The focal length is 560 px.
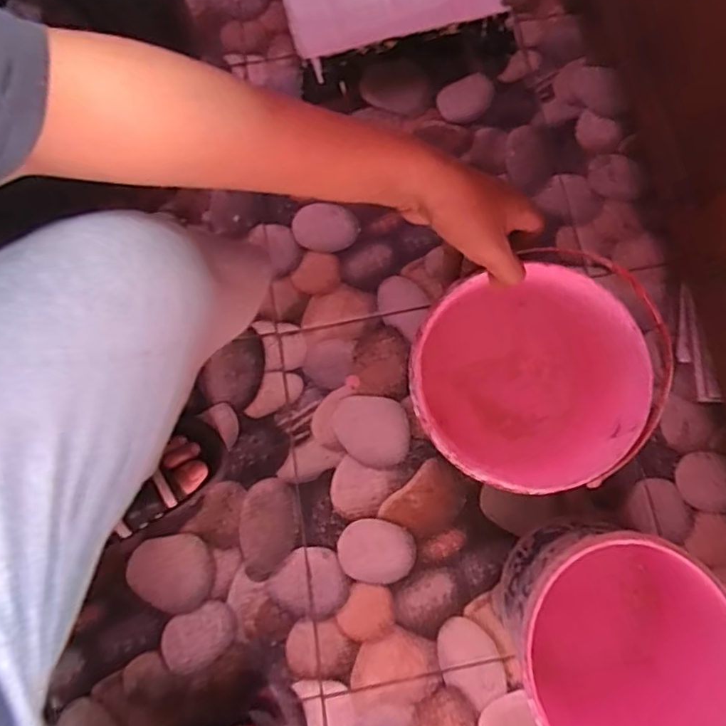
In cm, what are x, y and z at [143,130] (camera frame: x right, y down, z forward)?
(-11.7, -12.8, 30.8)

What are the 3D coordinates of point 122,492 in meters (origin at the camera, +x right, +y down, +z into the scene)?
(-0.157, 0.083, 0.412)

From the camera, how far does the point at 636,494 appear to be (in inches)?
24.72

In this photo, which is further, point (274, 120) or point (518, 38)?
point (518, 38)

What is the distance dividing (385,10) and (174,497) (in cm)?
68.0

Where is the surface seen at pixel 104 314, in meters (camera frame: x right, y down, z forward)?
(-0.145, -0.031, 0.340)

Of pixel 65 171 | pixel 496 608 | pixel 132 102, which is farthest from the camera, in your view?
pixel 496 608

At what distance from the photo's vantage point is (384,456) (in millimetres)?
675

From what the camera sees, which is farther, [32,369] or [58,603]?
[58,603]

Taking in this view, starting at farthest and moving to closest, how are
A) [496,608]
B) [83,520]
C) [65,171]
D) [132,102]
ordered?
[496,608] → [83,520] → [65,171] → [132,102]

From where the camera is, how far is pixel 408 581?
2.137ft

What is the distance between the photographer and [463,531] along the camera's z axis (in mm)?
651

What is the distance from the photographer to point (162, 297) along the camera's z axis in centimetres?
34.7

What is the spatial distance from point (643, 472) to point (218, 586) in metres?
0.498

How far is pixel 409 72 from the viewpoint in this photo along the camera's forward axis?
2.378ft

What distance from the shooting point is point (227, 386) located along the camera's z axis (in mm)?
711

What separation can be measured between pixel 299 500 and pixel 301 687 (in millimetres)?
187

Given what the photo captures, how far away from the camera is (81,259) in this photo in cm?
34.0

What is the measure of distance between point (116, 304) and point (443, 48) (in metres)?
0.575

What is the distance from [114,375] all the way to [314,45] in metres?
0.566

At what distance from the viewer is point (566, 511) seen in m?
0.640

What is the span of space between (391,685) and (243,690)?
0.157 metres

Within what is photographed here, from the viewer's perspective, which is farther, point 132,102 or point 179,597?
point 179,597
